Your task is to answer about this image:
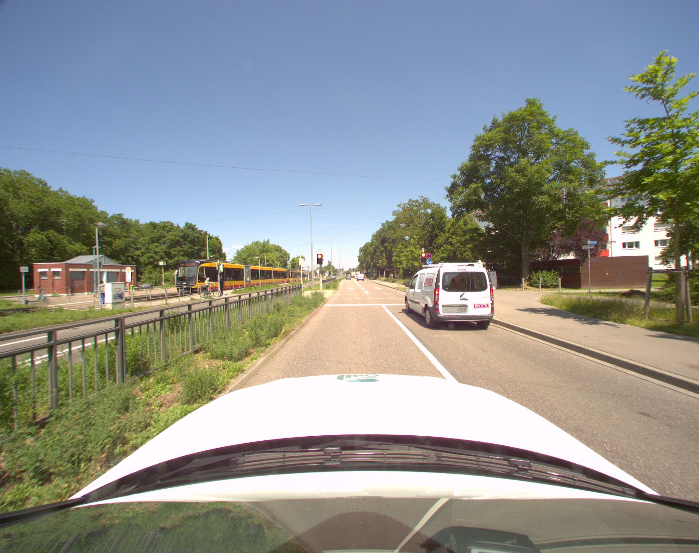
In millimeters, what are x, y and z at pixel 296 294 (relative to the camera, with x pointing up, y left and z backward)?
(-983, 2948, -13260)

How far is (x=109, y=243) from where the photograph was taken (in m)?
70.6

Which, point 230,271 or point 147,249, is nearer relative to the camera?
point 230,271

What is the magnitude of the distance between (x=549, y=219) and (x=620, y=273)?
655 centimetres

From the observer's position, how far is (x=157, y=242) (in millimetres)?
60384

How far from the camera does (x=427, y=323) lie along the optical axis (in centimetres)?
764

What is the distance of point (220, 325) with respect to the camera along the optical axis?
6.21m

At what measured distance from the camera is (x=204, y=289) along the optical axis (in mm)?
22041

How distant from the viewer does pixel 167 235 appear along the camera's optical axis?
61029 mm

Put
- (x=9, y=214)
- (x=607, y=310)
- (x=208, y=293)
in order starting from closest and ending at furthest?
(x=607, y=310), (x=208, y=293), (x=9, y=214)

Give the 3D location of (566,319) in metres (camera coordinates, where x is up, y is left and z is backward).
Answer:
(-1.24, -6.00, -7.41)

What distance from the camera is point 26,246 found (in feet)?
171

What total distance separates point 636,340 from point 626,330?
98cm

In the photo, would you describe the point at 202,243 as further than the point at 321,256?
Yes

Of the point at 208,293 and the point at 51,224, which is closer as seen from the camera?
the point at 208,293

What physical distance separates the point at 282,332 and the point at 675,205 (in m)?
9.76

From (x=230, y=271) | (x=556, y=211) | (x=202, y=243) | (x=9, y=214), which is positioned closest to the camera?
(x=556, y=211)

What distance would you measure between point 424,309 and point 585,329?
375cm

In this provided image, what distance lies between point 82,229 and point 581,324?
80.7 meters

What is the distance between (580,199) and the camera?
18.3 metres

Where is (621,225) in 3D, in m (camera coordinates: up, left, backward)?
(1.37, -7.52, -7.36)

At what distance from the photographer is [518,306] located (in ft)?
33.6

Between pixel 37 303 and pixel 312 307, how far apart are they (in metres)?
22.9
